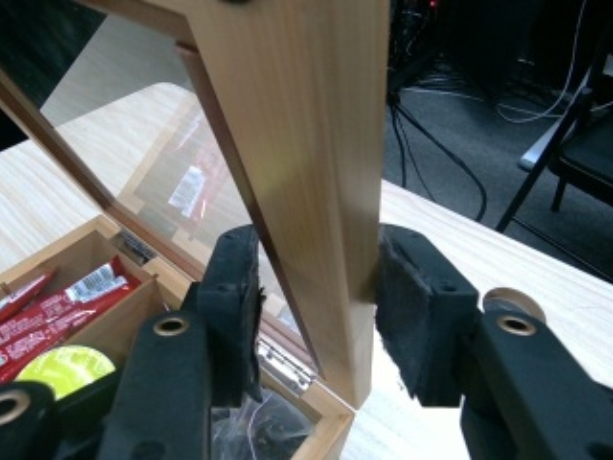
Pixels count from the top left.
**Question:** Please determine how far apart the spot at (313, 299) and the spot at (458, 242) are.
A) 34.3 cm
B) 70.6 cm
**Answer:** A)

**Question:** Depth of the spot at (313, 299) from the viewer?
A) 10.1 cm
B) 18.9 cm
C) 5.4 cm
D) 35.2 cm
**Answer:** A)

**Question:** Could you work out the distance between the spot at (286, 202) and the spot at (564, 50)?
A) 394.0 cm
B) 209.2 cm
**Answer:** B)

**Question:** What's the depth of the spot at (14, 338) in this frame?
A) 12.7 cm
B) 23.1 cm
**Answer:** B)

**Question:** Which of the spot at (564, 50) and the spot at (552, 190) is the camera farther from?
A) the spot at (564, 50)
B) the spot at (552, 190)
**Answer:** A)

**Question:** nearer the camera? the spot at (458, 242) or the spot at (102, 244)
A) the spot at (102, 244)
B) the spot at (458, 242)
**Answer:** A)

